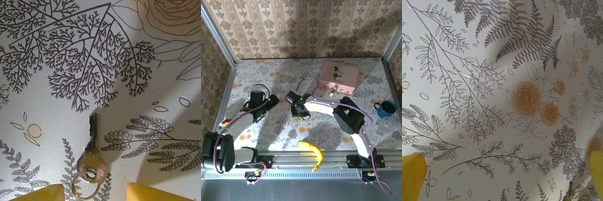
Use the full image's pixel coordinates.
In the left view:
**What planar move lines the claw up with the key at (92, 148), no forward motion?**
1 mm left / 18 mm up

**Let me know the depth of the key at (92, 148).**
~95 mm

